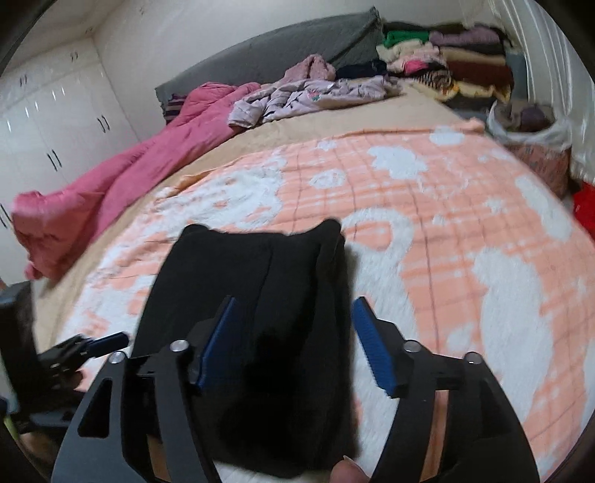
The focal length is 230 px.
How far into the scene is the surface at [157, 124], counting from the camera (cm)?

202.5 cm

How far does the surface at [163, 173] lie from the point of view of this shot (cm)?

76.7 cm

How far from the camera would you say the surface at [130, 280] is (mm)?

334 mm

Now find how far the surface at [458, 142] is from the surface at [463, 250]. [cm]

30.5 cm

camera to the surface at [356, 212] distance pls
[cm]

28.0 cm

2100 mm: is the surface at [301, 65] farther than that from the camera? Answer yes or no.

no

